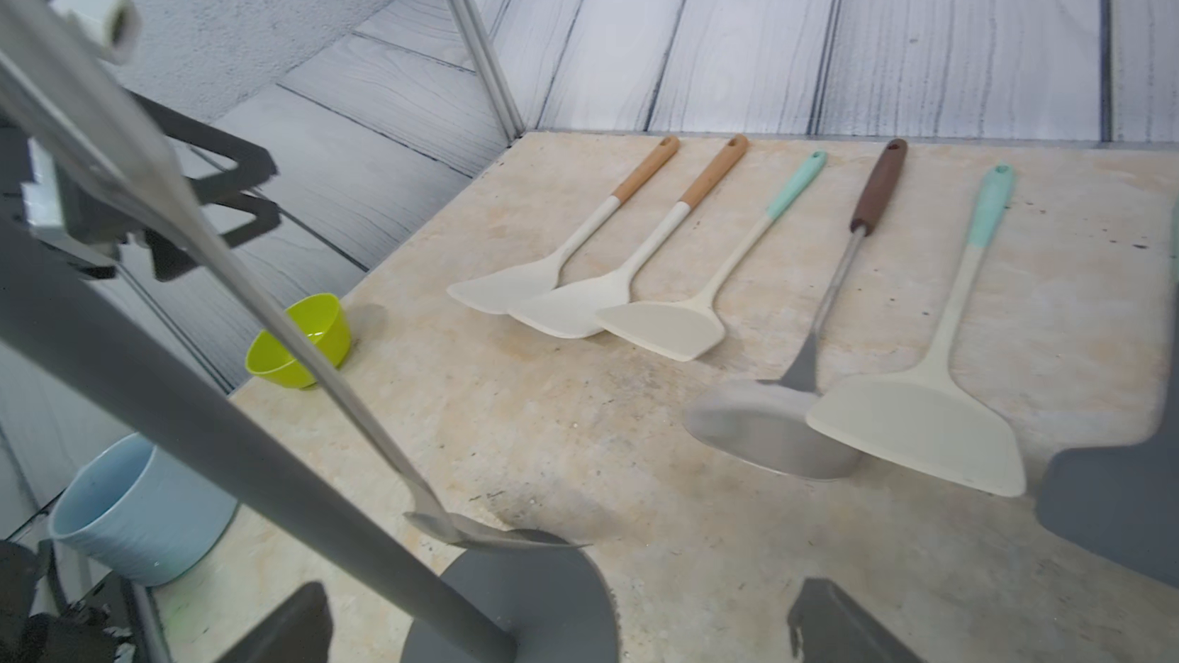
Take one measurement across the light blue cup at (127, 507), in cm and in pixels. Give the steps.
True span ≈ 12.5 cm
Edges: (77, 474), (201, 557)
Apparent span = √((201 - 77)² + (557 - 474)²) = 149 px
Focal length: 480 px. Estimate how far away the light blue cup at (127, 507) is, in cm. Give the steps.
Distance = focal length × true span / apparent span = 480 × 12.5 / 149 = 40.3 cm
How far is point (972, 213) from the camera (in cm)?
37.2
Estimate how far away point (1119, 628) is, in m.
0.204
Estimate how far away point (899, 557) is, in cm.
24.6
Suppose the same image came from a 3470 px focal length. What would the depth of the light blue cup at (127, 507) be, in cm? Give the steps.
Distance = focal length × true span / apparent span = 3470 × 12.5 / 149 = 291.1 cm
